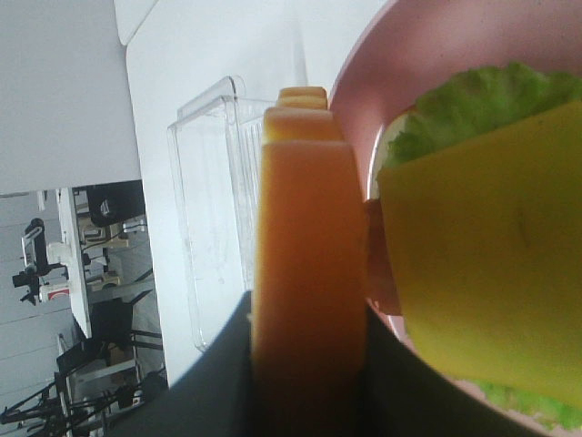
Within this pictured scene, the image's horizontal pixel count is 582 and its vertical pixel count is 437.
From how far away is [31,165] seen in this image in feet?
2.144

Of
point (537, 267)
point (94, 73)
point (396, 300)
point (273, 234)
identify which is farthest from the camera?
point (94, 73)

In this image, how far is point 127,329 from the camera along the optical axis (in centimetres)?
307.7

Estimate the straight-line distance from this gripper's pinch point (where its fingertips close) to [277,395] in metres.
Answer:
0.041

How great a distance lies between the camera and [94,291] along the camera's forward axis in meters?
2.848

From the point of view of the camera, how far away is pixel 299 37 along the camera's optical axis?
278mm

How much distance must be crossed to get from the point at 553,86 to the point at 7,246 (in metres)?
4.285

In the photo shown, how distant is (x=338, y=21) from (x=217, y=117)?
0.456 feet

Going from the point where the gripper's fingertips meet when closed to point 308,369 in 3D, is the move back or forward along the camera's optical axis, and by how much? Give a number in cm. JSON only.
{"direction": "back", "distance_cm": 4.1}

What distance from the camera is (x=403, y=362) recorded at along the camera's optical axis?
8.1 centimetres

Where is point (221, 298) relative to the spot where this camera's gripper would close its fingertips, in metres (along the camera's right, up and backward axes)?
(-0.065, -0.058, -0.303)

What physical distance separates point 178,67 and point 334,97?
329mm

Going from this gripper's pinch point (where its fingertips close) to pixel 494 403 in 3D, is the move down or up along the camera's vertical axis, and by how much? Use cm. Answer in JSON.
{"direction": "down", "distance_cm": 3.9}

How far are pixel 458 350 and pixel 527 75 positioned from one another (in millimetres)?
96

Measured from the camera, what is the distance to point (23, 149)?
64.8cm

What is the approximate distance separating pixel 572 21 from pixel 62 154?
26.82 inches

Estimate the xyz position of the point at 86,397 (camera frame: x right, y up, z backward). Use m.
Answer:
(-1.799, -1.714, -4.039)

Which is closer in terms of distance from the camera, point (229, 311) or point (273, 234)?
point (273, 234)

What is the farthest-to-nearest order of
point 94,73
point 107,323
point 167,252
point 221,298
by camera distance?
point 107,323 > point 94,73 > point 167,252 > point 221,298

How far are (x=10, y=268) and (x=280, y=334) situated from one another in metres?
4.293

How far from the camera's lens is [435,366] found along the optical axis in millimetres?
176

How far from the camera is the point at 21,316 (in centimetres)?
392.5

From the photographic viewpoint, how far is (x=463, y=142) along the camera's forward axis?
0.503 ft

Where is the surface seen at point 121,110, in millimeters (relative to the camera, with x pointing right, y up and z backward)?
(-265, 142, -711)

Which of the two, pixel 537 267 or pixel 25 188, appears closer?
pixel 537 267

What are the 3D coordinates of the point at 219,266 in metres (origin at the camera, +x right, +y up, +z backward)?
(-0.067, -0.060, -0.426)

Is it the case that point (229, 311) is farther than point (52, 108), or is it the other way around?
point (52, 108)
